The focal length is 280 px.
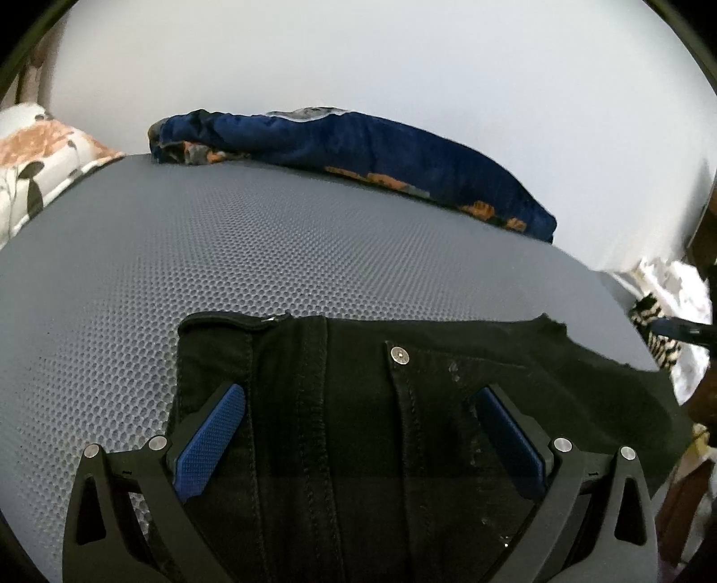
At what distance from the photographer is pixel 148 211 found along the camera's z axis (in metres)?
0.22

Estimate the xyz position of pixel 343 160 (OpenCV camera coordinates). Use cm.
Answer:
(-2.4, -21.1, 37.1)

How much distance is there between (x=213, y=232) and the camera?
0.22 m

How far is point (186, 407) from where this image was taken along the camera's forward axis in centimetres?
9.3

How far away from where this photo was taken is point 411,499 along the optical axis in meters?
0.09

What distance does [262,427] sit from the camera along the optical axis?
9.7 cm

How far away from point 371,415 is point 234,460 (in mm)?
60

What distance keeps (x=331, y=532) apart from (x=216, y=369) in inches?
3.18

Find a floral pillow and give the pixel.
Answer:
[36,170]

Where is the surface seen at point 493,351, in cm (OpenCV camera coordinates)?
(8.5, 3.1, 16.0)

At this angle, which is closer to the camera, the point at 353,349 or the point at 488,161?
the point at 353,349

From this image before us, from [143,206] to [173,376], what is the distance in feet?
0.73

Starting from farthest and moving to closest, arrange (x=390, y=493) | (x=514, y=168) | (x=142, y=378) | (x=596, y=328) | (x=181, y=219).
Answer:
(x=514, y=168) → (x=596, y=328) → (x=181, y=219) → (x=142, y=378) → (x=390, y=493)

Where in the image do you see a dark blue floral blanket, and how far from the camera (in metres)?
(358,143), 0.357 metres

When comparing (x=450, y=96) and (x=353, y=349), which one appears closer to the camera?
(x=353, y=349)

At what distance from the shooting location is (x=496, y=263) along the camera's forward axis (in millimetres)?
343

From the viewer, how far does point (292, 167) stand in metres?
0.39

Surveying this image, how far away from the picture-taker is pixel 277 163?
37.8cm

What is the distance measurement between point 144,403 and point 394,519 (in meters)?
0.13
